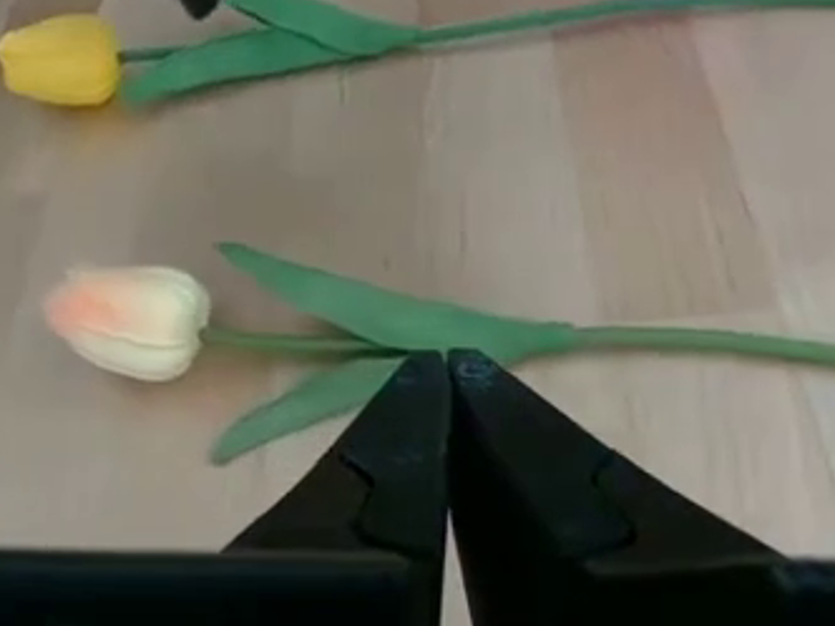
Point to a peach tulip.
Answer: (129, 320)
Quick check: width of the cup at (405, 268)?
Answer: no cup in this image
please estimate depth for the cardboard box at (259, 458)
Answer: no cardboard box visible
